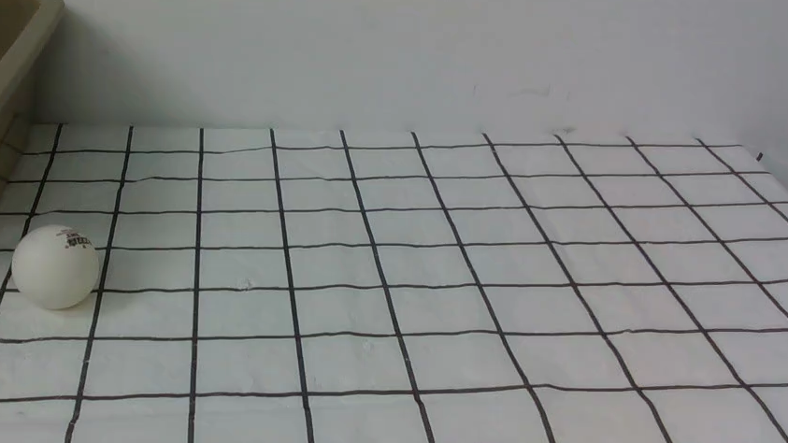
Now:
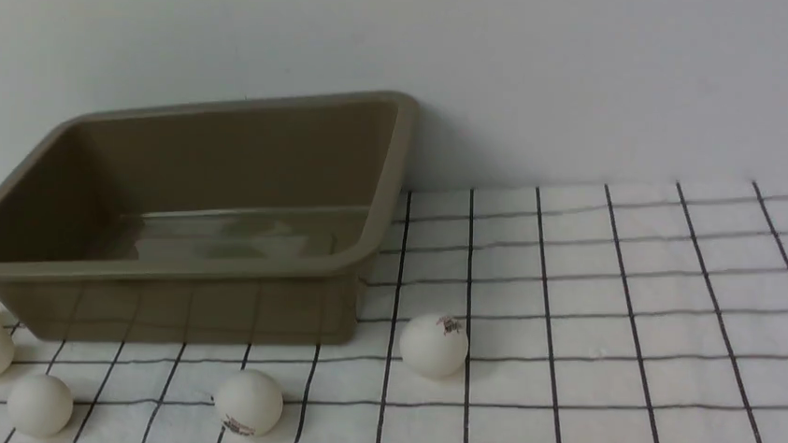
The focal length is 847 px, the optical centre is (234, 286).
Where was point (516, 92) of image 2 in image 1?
[177, 13]
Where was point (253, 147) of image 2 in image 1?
out of view
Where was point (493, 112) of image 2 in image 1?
[152, 35]
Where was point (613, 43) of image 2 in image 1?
out of view
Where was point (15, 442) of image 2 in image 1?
out of view
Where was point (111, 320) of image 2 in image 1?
out of view
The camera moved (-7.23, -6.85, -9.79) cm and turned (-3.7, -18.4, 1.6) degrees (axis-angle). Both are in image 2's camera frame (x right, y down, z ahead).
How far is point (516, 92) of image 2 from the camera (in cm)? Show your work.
Same point in image 1: (177, 13)
Lens distortion: small
Corrected for the turn = (177, 13) rotated by (3.7, 18.4, -1.6) degrees = (447, -60)
Disparity in y = -60 - 92 = -152 px
Pixels from centre = -60 - 286 = -346 px
Depth = (focal length × move down - pixels from centre × move ahead) / disparity = (847 × (-6.85) - (-346) × (-9.79)) / (-152) = (-5801.95 - 3387.34) / (-152) = -9189.29 / (-152) = 60.5 cm
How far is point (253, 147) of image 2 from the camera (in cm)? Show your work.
Same point in image 1: out of view, so can't triangulate
Depth ≈ 64.4 cm
